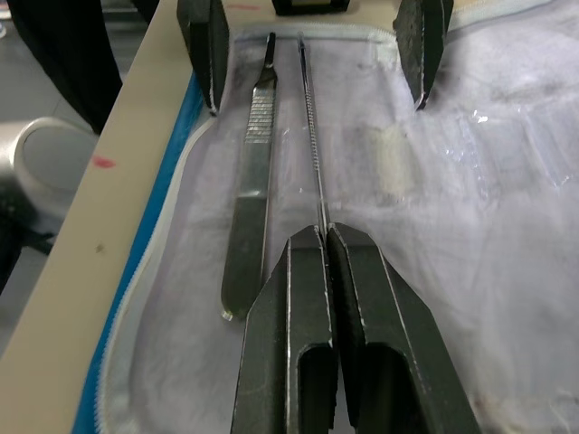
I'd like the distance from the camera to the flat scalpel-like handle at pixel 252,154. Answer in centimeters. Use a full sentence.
The flat scalpel-like handle at pixel 252,154 appears at a camera distance of 12.3cm.
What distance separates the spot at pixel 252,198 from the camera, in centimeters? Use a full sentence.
The z-distance from the camera to the spot at pixel 252,198 is 11.4cm.
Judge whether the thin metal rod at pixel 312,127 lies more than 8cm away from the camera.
yes
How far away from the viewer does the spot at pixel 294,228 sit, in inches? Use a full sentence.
From where the picture was taken, the spot at pixel 294,228 is about 4.2in away.
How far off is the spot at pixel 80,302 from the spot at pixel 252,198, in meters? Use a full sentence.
The direct distance between the spot at pixel 252,198 and the spot at pixel 80,302 works out to 0.059m.
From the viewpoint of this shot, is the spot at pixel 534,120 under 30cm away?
yes
